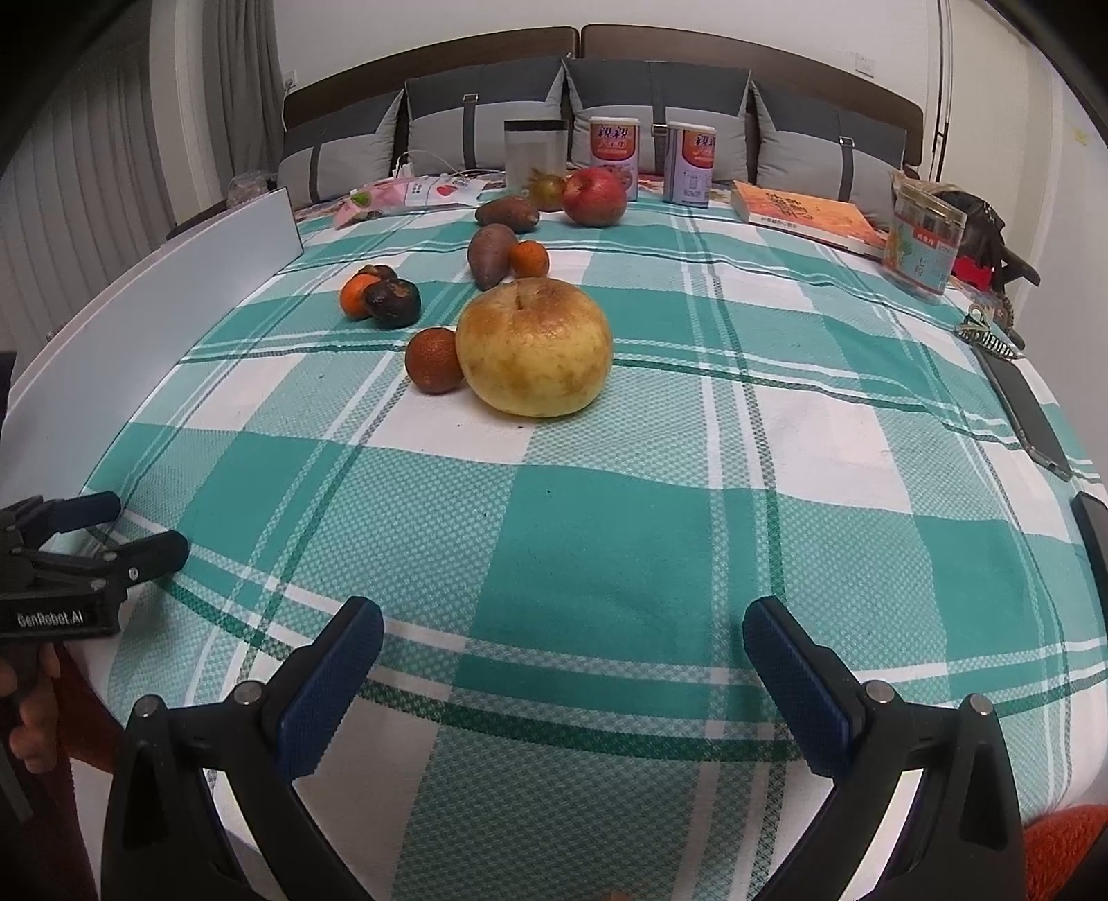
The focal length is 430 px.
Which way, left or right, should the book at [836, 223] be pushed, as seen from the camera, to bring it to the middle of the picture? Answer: left
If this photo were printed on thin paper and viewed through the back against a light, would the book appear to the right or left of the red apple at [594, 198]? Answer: left
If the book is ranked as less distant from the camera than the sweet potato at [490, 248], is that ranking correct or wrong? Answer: wrong
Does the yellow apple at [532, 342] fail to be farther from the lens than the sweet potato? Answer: yes
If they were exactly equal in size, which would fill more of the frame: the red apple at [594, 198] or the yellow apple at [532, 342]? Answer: the yellow apple
